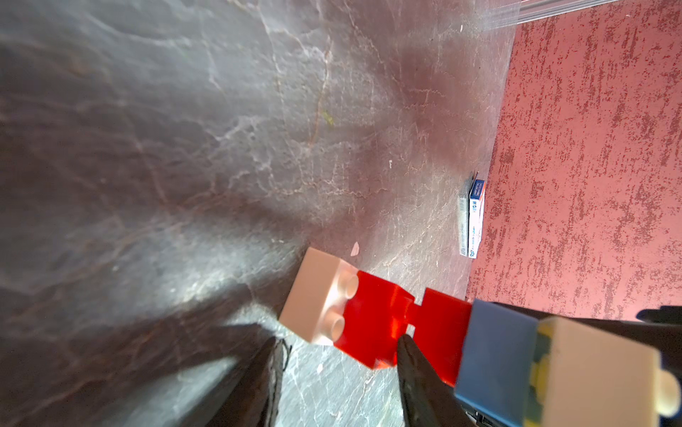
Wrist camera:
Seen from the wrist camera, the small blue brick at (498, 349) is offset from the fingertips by 5.4 centimetres right.
